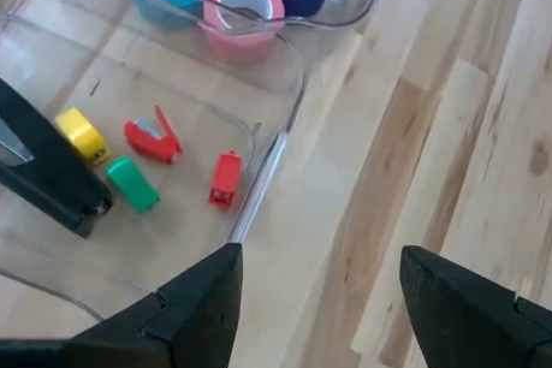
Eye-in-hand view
Between the black stapler at (x=52, y=178) and the tape at (x=161, y=11), which sits closer to the robot's fingertips?
the black stapler
Taking the pink roll at (x=257, y=1) as the fixed target, in which direction, right or left, must the tape at (x=161, y=11) travel within the frame?
right
Which way, up or down in the image, would the pink roll at (x=257, y=1) have to slide to end up at the black stapler at (x=52, y=178)?
down
